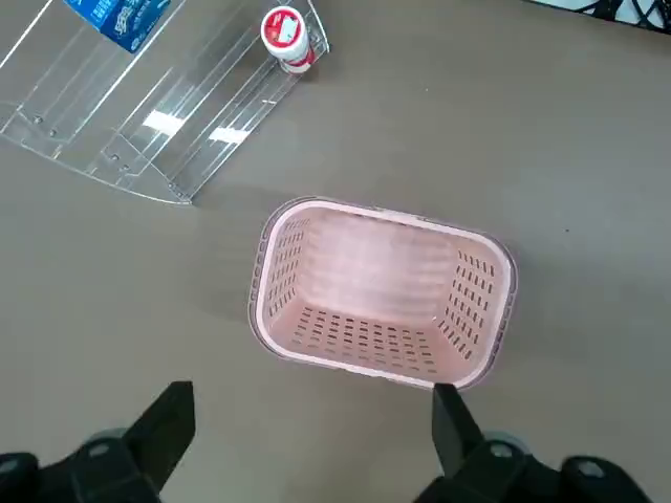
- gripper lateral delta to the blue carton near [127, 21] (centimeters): 20 to the left
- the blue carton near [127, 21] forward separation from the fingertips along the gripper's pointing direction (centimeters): 26
